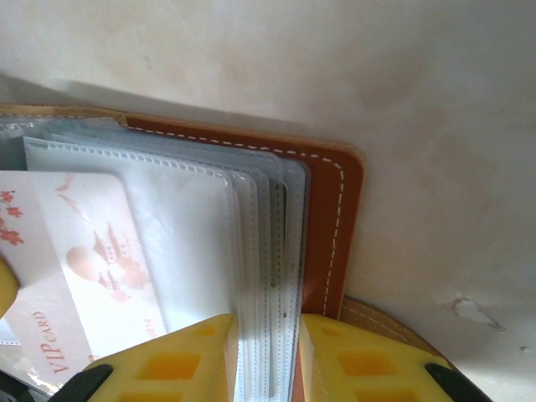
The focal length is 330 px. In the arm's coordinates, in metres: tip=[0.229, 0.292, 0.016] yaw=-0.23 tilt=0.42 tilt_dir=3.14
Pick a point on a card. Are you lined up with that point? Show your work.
Card: pixel (86, 303)
Spot straight below the gripper: (270, 329)
Gap right in the image ≈ -0.058 m
Gap up in the image ≈ -0.001 m
Image right, in the arm's axes = (cos(yaw), sin(yaw)) = (cos(-0.23), sin(-0.23)) = (0.974, -0.228)
Image up, in the arm's axes = (-sin(yaw), cos(yaw)) = (0.228, 0.974)
Move = gap right × image right + gap up × image up = -0.058 × (0.974, -0.228) + (-0.001) × (0.228, 0.974) = (-0.057, 0.012) m
New position = tip + move = (0.229, 0.292) + (-0.057, 0.012) = (0.172, 0.304) m
Distance to move = √((-0.057)² + 0.012²) = 0.058 m
Lined up (within 0.02 m)? 0.058 ≥ 0.02, so no
